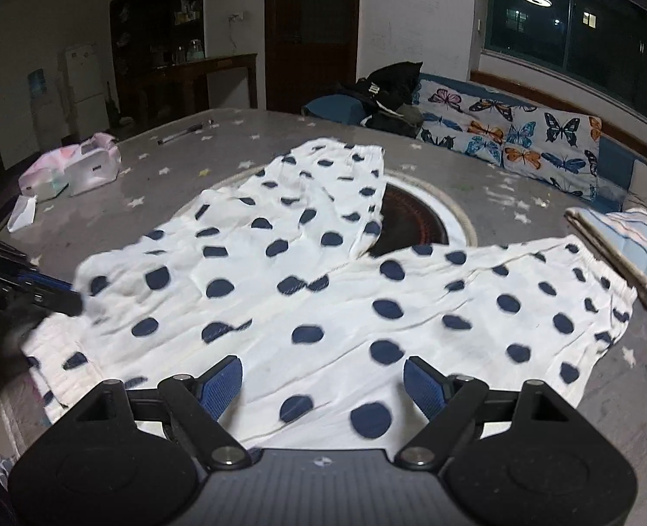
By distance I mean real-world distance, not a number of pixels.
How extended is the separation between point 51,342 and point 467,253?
0.351 m

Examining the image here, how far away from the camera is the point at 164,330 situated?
192 mm

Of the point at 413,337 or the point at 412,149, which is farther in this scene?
the point at 412,149

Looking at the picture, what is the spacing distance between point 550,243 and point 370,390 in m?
0.273

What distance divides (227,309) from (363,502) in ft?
0.602

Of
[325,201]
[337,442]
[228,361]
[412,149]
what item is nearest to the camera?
[228,361]

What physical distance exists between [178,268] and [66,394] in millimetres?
133

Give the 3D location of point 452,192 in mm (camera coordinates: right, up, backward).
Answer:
(166, 92, -388)

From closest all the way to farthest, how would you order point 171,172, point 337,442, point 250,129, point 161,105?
point 337,442 → point 171,172 → point 250,129 → point 161,105

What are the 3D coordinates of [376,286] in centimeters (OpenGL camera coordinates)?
(3.9, -1.7, -23.8)

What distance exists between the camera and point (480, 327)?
0.205m

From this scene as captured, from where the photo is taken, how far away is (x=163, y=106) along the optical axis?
11.472ft

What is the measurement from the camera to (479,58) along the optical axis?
73.13 inches

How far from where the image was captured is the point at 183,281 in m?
0.232

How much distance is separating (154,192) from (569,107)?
7.634 feet

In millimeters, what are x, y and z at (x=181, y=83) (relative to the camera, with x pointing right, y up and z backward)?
(-1046, 1356, -1972)

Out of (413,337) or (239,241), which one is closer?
(413,337)

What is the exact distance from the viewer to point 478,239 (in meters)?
0.308

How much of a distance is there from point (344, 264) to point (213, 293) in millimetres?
102

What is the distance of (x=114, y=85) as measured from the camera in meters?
3.405

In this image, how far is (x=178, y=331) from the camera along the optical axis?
193 millimetres

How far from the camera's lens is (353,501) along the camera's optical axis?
4.2 cm

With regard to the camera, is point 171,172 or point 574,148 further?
point 574,148
